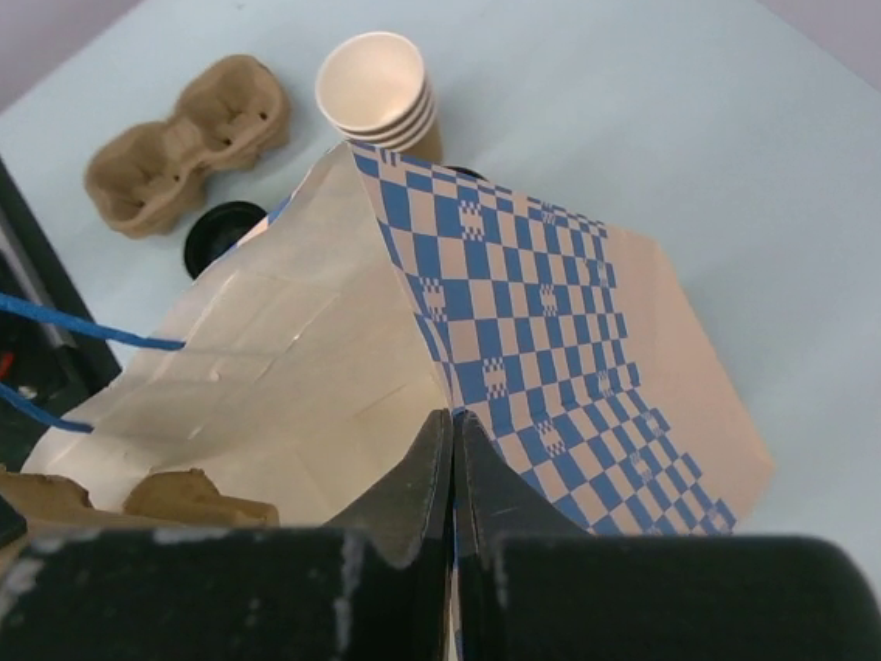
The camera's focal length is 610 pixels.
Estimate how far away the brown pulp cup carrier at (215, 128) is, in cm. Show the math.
Actual size ≈ 21.2 cm
Opposite edges: (101, 215), (278, 82)
Size in pixels = √((278 − 101)² + (215 − 82)²) = 221 px
Depth = focal length × actual size ÷ size in pixels = 610 × 21.2 ÷ 221 = 58.5 cm
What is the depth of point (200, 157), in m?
0.574
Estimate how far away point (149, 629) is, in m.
0.031
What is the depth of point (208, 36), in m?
0.686
